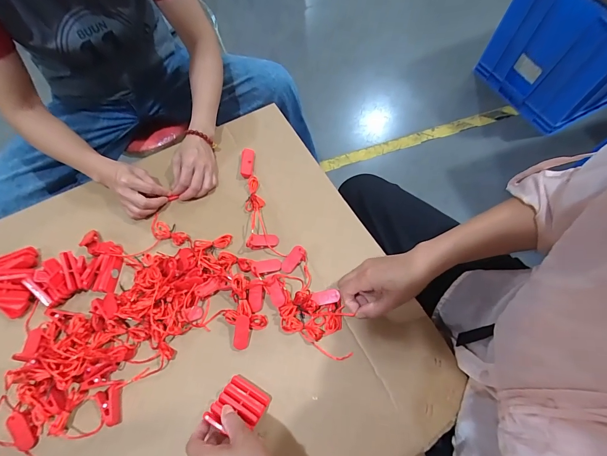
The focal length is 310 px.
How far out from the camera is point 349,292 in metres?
0.407

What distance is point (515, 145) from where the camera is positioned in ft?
3.700

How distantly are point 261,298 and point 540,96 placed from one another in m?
1.284

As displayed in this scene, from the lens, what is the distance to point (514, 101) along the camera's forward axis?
120.0 cm

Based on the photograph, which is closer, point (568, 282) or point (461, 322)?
point (568, 282)

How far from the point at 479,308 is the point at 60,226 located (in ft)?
2.334

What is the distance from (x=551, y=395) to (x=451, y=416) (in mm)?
228

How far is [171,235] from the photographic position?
0.519 meters

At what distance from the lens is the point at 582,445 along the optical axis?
0.718 feet

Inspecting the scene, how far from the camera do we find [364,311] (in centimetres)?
40.9

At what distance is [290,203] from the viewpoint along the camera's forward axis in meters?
0.639

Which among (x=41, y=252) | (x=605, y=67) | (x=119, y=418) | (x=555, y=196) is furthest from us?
(x=605, y=67)

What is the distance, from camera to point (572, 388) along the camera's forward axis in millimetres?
235

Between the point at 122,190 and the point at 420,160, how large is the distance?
94.1cm

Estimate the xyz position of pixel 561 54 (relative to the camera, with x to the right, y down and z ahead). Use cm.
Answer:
(84.6, -56.7, 100.2)

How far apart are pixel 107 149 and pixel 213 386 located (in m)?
0.580

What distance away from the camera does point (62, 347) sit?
42.2cm

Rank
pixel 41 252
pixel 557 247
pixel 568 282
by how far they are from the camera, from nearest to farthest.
pixel 568 282 → pixel 557 247 → pixel 41 252

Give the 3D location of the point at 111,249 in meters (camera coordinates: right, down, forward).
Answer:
(-0.311, 0.035, 0.495)

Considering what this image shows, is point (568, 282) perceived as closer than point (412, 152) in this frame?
Yes

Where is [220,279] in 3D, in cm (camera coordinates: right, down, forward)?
(-12.9, 8.0, 47.6)

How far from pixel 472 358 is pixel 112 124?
0.848 metres

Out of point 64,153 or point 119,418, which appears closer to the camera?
point 119,418
